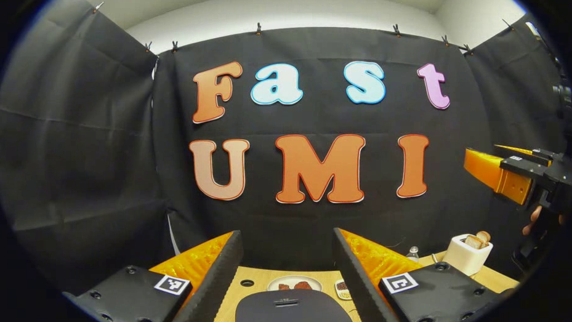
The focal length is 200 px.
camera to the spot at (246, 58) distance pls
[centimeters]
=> 87.6 centimeters
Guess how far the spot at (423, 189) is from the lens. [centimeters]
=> 72.1 centimeters
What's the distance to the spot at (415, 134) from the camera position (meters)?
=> 0.732 meters
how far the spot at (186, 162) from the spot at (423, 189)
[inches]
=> 46.5 inches
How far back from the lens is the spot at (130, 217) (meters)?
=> 0.639 meters
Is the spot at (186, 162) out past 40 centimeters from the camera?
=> yes
